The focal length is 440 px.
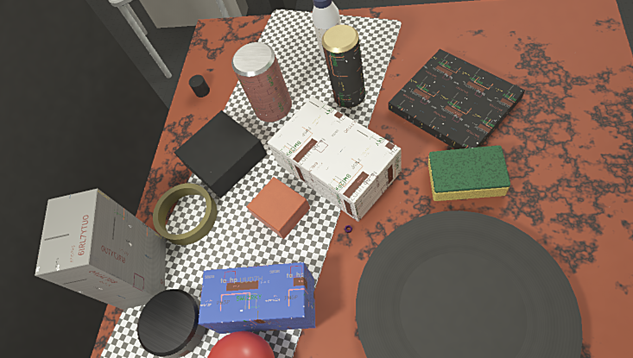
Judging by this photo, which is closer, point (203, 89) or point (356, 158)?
point (356, 158)

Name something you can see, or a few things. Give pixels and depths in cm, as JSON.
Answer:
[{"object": "sponge", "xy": [468, 173], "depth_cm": 59.5}, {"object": "cap", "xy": [199, 85], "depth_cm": 76.6}, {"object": "box", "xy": [257, 298], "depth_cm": 52.1}, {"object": "plate", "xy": [466, 306], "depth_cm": 54.3}]

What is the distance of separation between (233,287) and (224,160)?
209mm

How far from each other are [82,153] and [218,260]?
0.456 meters

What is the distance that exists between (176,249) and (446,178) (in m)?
0.403

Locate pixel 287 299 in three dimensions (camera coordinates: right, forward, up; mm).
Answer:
(-34, 515, -142)

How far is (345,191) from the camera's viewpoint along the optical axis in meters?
0.577

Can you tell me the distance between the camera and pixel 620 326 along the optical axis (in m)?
0.508

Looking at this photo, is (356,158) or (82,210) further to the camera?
(356,158)

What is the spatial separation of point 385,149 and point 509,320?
0.260 m

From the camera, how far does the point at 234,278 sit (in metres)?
0.539

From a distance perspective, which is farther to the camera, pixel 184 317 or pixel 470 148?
pixel 470 148

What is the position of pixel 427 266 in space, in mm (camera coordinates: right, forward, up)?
(144, 574, -115)

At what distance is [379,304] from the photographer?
1.821 feet

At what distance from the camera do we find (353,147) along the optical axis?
0.607m

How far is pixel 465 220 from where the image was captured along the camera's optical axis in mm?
584

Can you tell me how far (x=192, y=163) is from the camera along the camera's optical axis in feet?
2.195

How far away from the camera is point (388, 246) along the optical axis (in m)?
0.585
